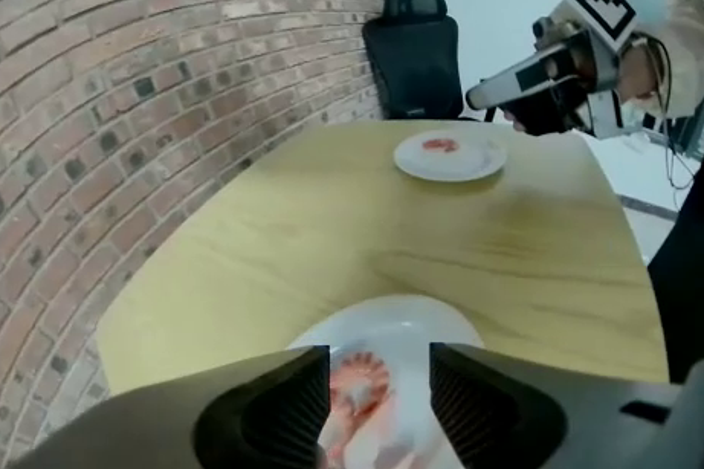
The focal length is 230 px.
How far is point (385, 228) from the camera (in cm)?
22.6
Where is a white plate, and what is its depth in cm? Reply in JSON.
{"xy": [449, 155], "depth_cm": 30.2}
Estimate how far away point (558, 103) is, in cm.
18.2
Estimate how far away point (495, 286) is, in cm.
16.0
